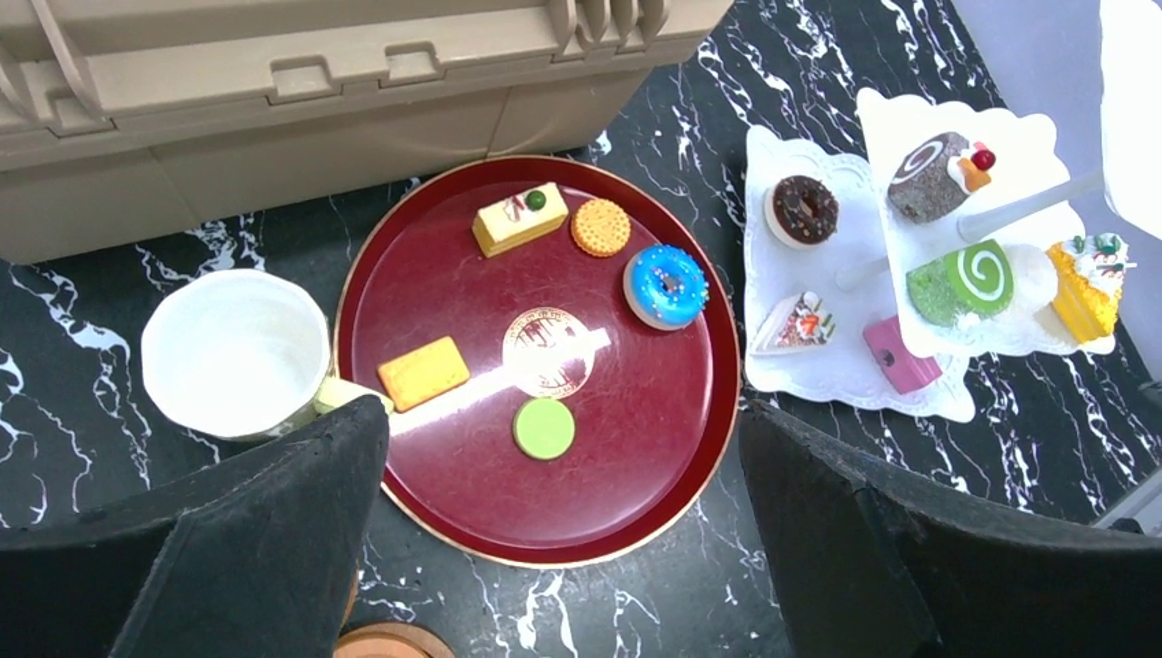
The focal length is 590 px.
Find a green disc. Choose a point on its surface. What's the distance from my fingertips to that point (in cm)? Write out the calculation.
Where the fingertips would meet: pixel (560, 405), depth ≈ 14.9 cm
Green disc: pixel (543, 425), depth ≈ 42.6 cm
Forward = object depth - fingertip depth = 42.6 - 14.9 = 27.7 cm
Right of the fingertips ≈ -1.7 cm
Down from the fingertips ≈ 4.7 cm
Distance = √(forward² + right² + down²) = √(27.7² + (-1.7)² + 4.7²) = 28.1 cm
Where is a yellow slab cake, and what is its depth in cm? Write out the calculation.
Pixel: (1091, 259)
Edges: (1088, 238), (1099, 337)
Span in pixels = √((1099 - 1088)² + (337 - 238)²) = 100 px
Actual span ≈ 7.0 cm
Distance = focal length × actual span / span in pixels = 590 × 7.0 / 100 = 41.3 cm
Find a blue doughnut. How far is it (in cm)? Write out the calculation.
Pixel: (668, 288)
Edges: (635, 256), (695, 316)
Span in pixels = √((695 - 635)² + (316 - 256)²) = 85 px
Actual span ≈ 6.6 cm
Distance = focal length × actual span / span in pixels = 590 × 6.6 / 85 = 45.8 cm
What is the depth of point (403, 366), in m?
0.404
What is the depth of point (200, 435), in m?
0.368
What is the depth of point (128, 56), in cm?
22.6
